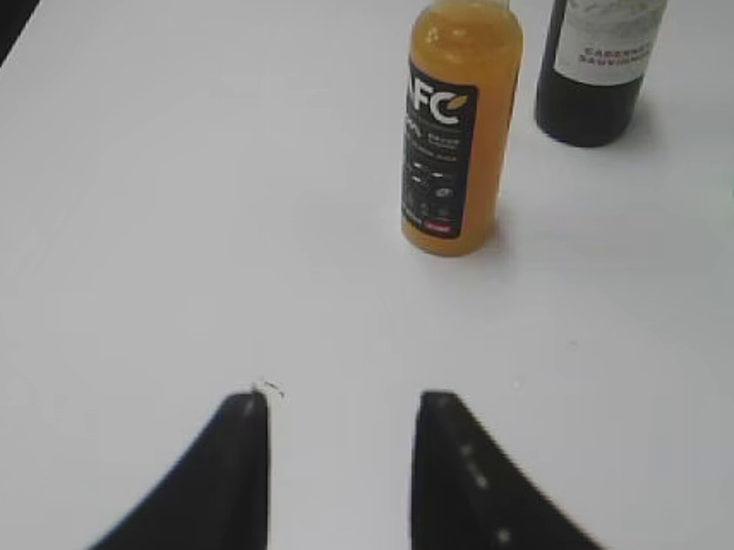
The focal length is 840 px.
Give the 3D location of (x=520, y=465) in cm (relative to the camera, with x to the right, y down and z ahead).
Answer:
(6.9, 8.6, 39.0)

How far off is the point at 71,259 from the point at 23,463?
0.124 m

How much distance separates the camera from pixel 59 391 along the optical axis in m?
0.406

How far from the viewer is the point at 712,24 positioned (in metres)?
0.636

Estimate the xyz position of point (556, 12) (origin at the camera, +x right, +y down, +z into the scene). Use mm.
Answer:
(111, -154, 493)

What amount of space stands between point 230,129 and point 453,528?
47.5 centimetres

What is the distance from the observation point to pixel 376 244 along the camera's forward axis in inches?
18.80

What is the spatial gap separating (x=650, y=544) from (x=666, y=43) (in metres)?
0.390

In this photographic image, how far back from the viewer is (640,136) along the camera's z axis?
1.799ft

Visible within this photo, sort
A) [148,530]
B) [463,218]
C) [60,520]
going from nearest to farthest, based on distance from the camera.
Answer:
[148,530], [60,520], [463,218]

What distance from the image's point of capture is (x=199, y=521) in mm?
84

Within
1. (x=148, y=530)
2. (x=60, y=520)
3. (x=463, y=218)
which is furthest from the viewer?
(x=463, y=218)

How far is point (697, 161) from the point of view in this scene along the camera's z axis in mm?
533

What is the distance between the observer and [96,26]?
0.614m

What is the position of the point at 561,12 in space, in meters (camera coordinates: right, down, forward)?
(0.112, -0.151, 0.484)

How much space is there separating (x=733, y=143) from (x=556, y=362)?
221 mm

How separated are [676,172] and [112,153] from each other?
350mm

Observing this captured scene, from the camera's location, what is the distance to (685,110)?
22.34 inches

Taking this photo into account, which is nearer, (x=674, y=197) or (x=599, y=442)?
(x=599, y=442)

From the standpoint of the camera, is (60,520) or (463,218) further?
(463,218)

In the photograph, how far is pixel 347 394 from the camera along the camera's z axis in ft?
1.349

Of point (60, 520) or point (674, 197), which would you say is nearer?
point (60, 520)

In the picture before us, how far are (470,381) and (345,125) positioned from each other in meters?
0.207
